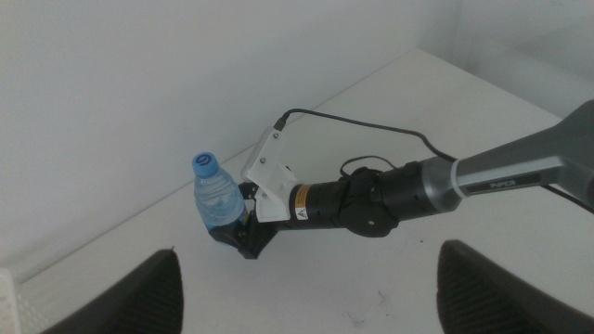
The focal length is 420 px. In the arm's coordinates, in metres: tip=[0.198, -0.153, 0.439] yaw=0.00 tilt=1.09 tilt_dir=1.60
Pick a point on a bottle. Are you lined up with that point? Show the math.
Bottle: at (218, 200)
Where the gripper would land, going straight down: below the image
Error right in the image: about -0.130 m
Error up in the image: about 0.279 m
Image right, in the arm's axes = (cos(yaw), sin(yaw)) = (cos(0.00), sin(0.00)) = (1.000, 0.000)
Image up, in the arm's axes = (-sin(yaw), cos(yaw)) = (0.000, 1.000)
Move = error right * image right + error up * image up = -0.130 * (1.000, 0.000) + 0.279 * (0.000, 1.000) = (-0.130, 0.279) m
New position = tip + move = (0.198, -0.153) + (-0.130, 0.279) = (0.068, 0.126) m
Distance to move = sqrt((-0.130)^2 + 0.279^2) = 0.308 m
Lined up (within 0.02 m)? 0.308 >= 0.02, so no
